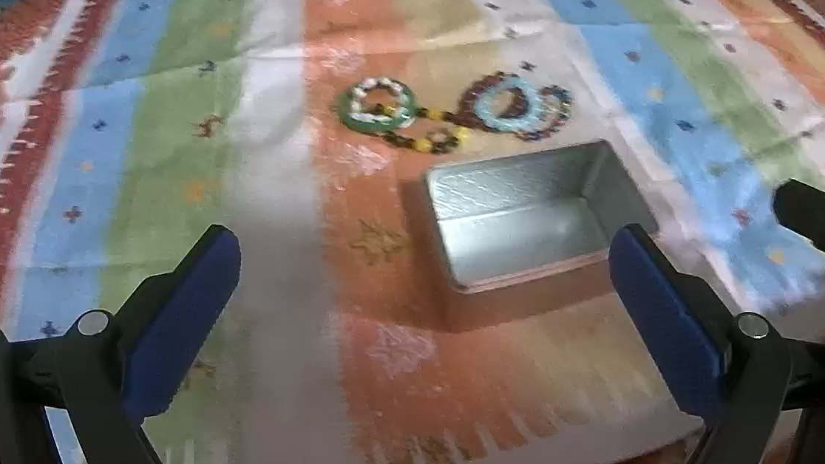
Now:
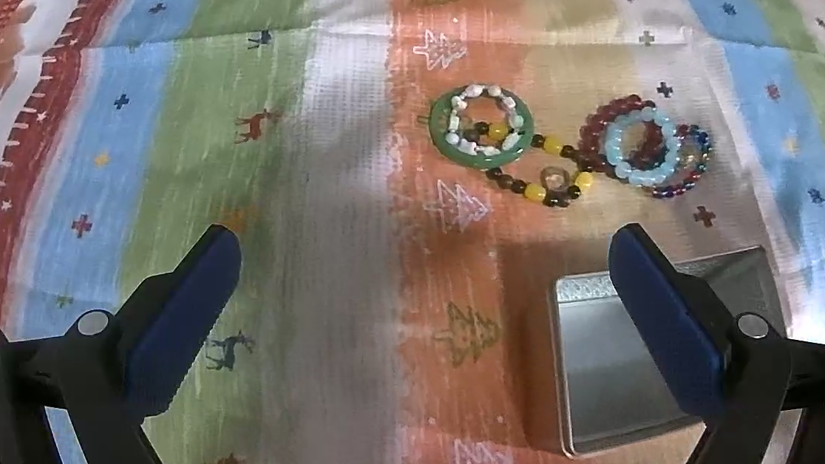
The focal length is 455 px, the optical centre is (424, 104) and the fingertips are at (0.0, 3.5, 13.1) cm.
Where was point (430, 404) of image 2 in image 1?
[354, 295]
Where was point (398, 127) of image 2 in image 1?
[315, 114]
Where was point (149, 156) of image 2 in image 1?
[125, 160]
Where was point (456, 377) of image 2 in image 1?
[372, 273]
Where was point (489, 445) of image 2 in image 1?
[408, 329]
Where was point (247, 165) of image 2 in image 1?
[203, 155]
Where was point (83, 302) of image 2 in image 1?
[76, 269]
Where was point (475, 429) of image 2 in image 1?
[395, 317]
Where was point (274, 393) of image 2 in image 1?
[231, 309]
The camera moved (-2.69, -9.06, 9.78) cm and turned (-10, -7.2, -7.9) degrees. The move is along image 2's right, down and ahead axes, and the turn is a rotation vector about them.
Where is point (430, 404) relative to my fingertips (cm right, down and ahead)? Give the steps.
In image 1: (354, 295)
Lens distortion: too large to triangulate
Depth ≈ 20.9 cm
Right of the camera ≈ 0.3 cm
Down from the camera ≈ 16.4 cm
From the fingertips = (right, down, depth) - fingertips = (0.3, 16.4, 20.9) - (0.0, 3.5, 13.1) = (0.3, 12.9, 7.8) cm
Would closing now pinch that exact spot? no
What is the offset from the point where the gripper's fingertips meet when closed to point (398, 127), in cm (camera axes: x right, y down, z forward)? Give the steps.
In image 1: (315, 114)
Lens distortion: small
Without the rotation = (315, 114) rotated by (10, 7.2, 7.9) degrees = (378, 24)
Parallax in y = 24 - 127 = -103 px
Pixels from centre = 24 - 104 = -80 px
Depth = (focal length × move down - pixels from centre × move ahead) / parallax = (455 × (-9.06) - (-80) × 9.78) / (-103) = (-4122.3 - (-782.4)) / (-103) = -3339.9 / (-103) = 32.4 cm
Right of the camera = (x - centre x) × depth / focal length = (398 - 424) × 32.4 / 455 = -1.9 cm
Down from the camera = (y - centre y) × depth / focal length = (127 - 104) × 32.4 / 455 = 1.6 cm
From the fingertips = (right, down, depth) - fingertips = (-1.9, 1.6, 32.4) - (0.0, 3.5, 13.1) = (-1.9, -1.9, 19.3) cm
Would closing now pinch that exact spot? no
